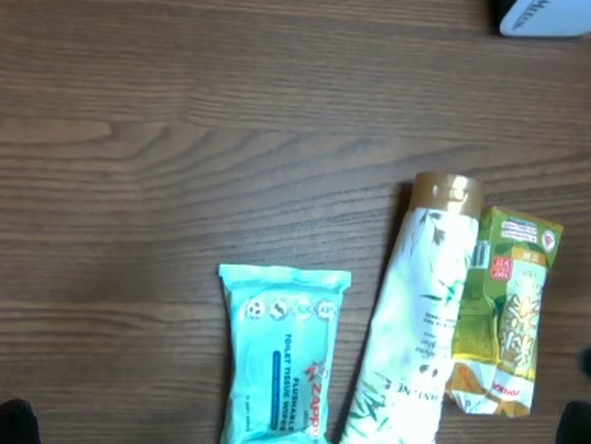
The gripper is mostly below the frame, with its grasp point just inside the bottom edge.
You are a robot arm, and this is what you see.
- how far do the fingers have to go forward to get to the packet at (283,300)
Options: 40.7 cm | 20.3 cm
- 20.3 cm
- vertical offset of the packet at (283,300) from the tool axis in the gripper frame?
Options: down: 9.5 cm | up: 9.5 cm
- down: 9.5 cm
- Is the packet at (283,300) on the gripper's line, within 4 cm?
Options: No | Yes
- No
